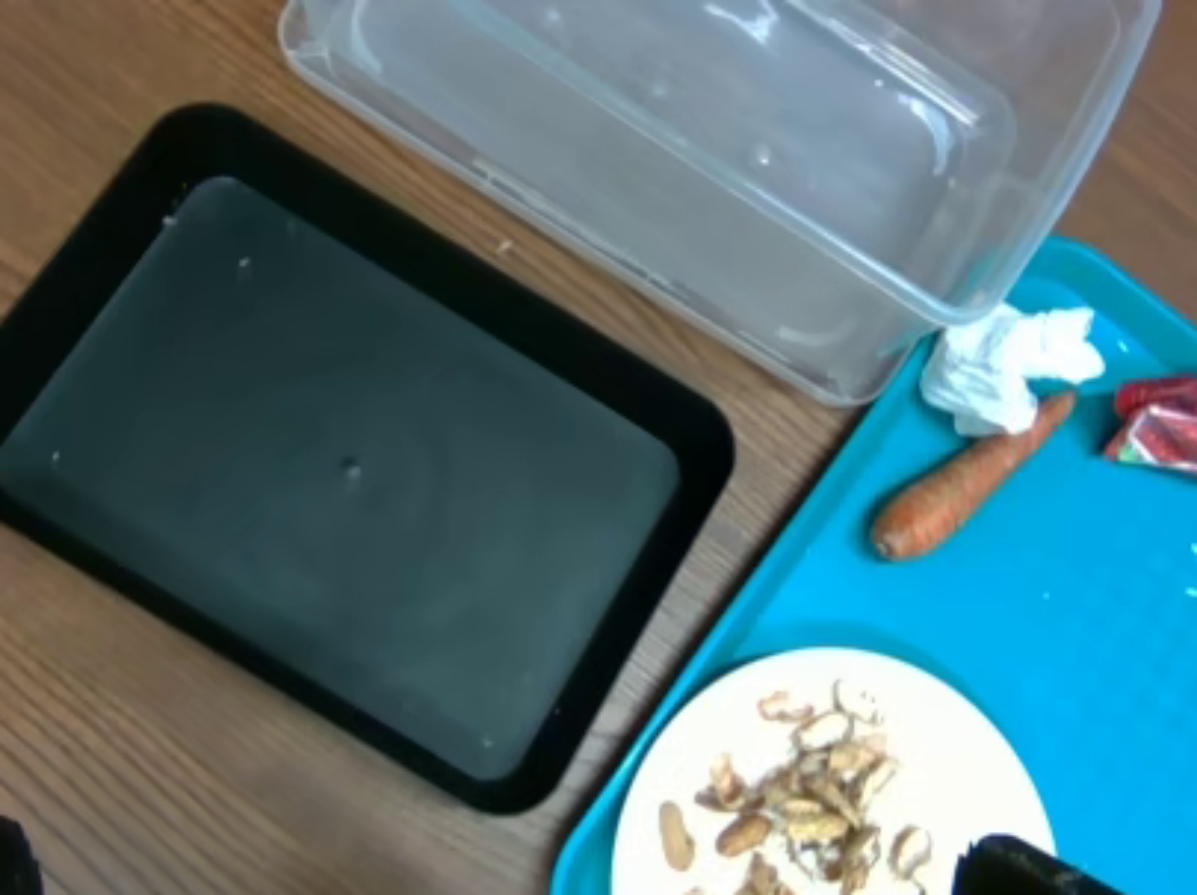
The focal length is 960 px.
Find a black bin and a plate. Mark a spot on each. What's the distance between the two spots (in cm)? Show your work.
Black bin: at (335, 488), depth ≈ 39.7 cm
Plate: at (941, 763), depth ≈ 39.9 cm
Difference across the image ≈ 27.7 cm
Depth difference = 39.9 - 39.7 = 0.2 cm
Distance = √(difference across the image² + depth difference²) = √(27.7² + 0.2²) = 27.7 cm
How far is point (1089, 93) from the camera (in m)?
0.367
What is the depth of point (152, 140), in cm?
38.5
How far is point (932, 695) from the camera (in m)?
0.400
